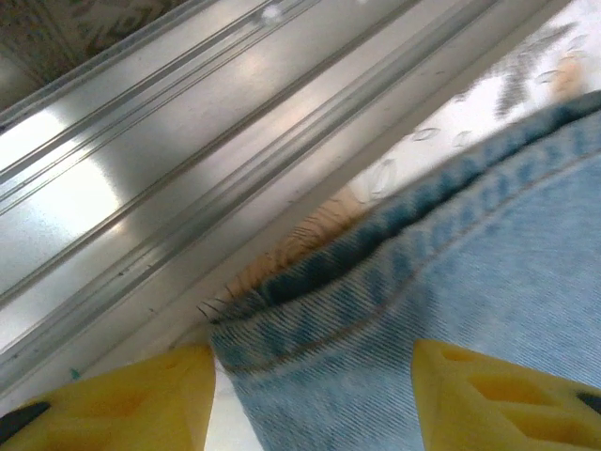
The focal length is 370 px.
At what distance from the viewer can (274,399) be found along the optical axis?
0.319 ft

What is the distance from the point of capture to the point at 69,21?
9.2 centimetres

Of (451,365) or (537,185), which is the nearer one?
(451,365)

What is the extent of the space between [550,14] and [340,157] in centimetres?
9.9

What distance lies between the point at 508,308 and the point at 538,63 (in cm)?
8.9

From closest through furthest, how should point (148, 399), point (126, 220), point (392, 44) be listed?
point (148, 399)
point (126, 220)
point (392, 44)

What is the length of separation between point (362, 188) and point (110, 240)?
0.069m

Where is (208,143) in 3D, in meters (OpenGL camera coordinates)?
(-0.025, 0.022, -0.098)

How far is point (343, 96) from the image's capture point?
107 millimetres

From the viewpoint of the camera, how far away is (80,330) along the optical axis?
0.281ft

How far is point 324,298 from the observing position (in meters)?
0.096

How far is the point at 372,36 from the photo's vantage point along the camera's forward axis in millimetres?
111

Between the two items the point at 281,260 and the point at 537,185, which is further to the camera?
the point at 537,185

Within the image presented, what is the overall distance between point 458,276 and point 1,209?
0.417ft

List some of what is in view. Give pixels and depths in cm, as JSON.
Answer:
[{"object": "aluminium rail", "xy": [188, 160], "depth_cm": 9.7}, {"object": "stitched hem", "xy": [376, 310], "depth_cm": 10.0}]

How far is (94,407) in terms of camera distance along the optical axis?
67 millimetres

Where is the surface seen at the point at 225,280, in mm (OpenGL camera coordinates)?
(-21, -14, -97)

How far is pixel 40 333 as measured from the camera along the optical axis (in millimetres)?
83
